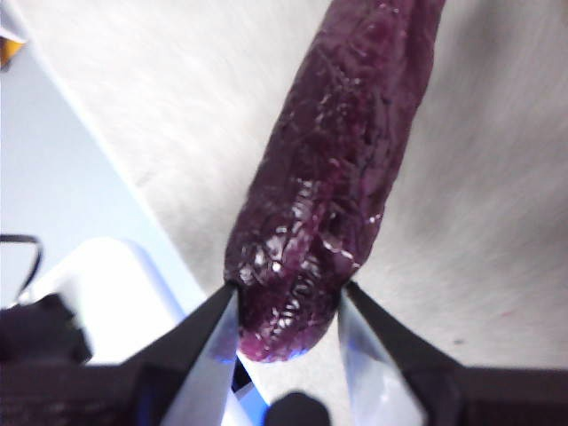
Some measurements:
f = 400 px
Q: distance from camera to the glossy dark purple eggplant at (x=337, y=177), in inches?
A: 4.4 in.
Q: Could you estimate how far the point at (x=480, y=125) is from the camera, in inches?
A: 9.0 in.
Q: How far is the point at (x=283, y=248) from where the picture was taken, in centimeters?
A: 11.3 cm.
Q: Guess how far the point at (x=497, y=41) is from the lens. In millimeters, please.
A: 227 mm.
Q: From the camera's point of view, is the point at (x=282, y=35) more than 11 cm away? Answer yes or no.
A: Yes.
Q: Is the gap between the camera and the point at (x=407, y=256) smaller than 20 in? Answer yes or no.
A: Yes.
